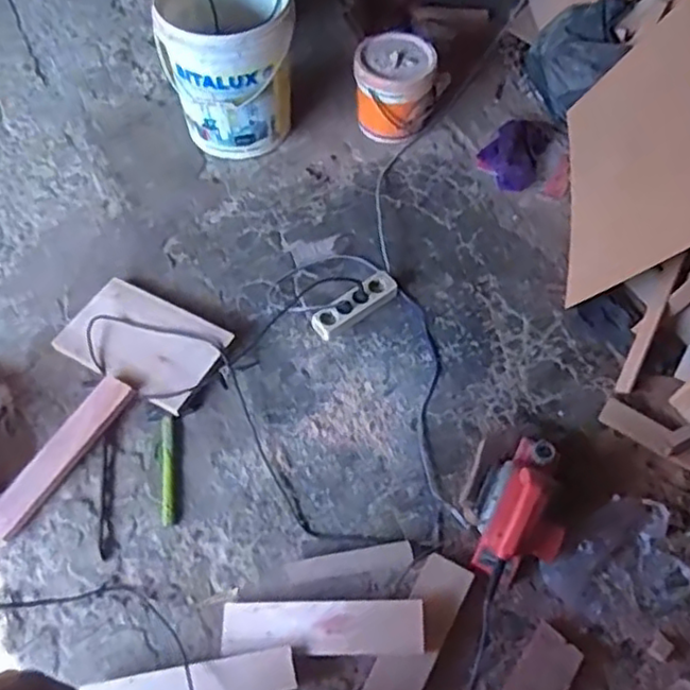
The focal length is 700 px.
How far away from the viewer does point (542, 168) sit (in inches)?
69.28

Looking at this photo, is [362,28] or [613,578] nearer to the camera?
[613,578]

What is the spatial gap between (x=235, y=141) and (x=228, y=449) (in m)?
0.801

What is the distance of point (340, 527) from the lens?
1287 mm

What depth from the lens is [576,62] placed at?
1761 mm

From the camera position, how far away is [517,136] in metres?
1.709

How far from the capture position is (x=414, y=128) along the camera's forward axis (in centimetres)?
183.2

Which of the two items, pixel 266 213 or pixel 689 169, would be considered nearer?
pixel 689 169

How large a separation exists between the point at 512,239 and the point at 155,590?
1.085m

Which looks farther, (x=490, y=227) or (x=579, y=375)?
(x=490, y=227)

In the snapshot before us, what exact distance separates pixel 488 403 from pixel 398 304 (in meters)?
0.294

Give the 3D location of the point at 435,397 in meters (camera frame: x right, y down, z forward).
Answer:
(0.187, 0.108, 1.437)

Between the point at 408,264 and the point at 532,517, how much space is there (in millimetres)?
661

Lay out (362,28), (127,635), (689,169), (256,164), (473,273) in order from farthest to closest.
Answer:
(362,28) → (256,164) → (473,273) → (689,169) → (127,635)

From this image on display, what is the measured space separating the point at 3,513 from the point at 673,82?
1605mm

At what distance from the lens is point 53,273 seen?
1.589m

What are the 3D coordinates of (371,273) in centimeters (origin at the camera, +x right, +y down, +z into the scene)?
(5.9, -16.2, 157.6)

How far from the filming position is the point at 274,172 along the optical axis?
5.833ft

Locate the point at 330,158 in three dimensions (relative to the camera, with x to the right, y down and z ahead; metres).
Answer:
(-0.037, -0.478, 1.789)

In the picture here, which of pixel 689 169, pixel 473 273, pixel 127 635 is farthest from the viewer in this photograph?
pixel 473 273

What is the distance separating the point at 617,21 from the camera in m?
1.776

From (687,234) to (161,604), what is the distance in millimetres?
1181

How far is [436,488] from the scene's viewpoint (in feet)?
4.349
